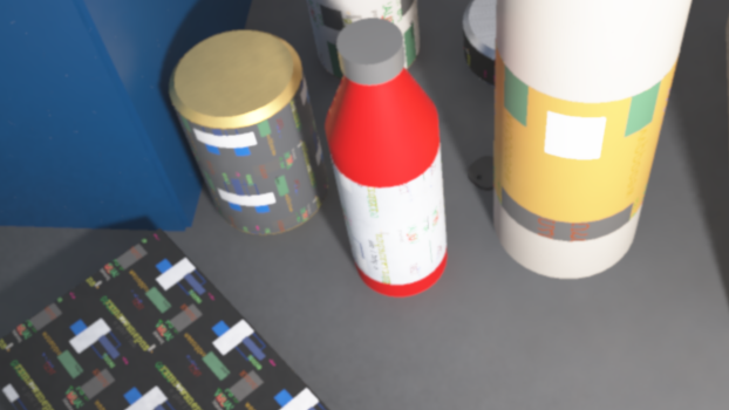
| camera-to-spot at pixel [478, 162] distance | 58.4cm |
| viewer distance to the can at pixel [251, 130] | 49.0cm |
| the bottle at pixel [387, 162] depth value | 43.3cm |
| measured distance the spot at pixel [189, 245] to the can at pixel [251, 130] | 11.8cm |
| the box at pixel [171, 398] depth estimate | 47.9cm |
